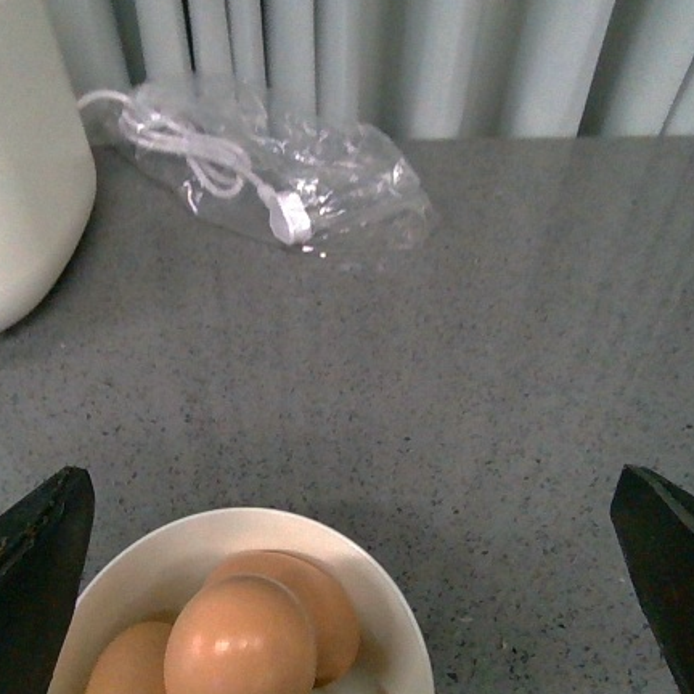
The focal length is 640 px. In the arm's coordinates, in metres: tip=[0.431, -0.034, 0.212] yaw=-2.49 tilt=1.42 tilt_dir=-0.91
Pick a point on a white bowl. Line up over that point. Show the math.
White bowl: pixel (378, 625)
Spot straight below the gripper: below the picture
Error right in the picture ≈ 0.014 m
Error up in the picture ≈ 0.041 m
Picture right, in the arm's axes = (cos(yaw), sin(yaw)) = (cos(-2.49), sin(-2.49)) = (-0.795, -0.606)
Picture up, in the arm's axes = (-sin(yaw), cos(yaw)) = (0.606, -0.795)
Move = error right × picture right + error up × picture up = 0.014 × (-0.795, -0.606) + 0.041 × (0.606, -0.795) = (0.014, -0.041) m
New position = tip + move = (0.431, -0.034) + (0.014, -0.041) = (0.445, -0.075) m
Distance to move = √(0.014² + (-0.041)²) = 0.043 m
Lined up already (within 0.02 m)? 0.043 ≥ 0.02, so no
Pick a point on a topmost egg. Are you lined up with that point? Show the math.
Topmost egg: pixel (243, 656)
Spot straight below the gripper: below the picture
Error right in the picture ≈ -0.025 m
Error up in the picture ≈ 0.012 m
Picture right, in the arm's axes = (cos(yaw), sin(yaw)) = (cos(-2.49), sin(-2.49)) = (-0.795, -0.606)
Picture up, in the arm's axes = (-sin(yaw), cos(yaw)) = (0.606, -0.795)
Move = error right × picture right + error up × picture up = -0.025 × (-0.795, -0.606) + 0.012 × (0.606, -0.795) = (0.027, 0.006) m
New position = tip + move = (0.431, -0.034) + (0.027, 0.006) = (0.458, -0.028) m
Distance to move = √(0.027² + 0.006²) = 0.028 m
Lined up (within 0.02 m)? 0.028 ≥ 0.02, so no
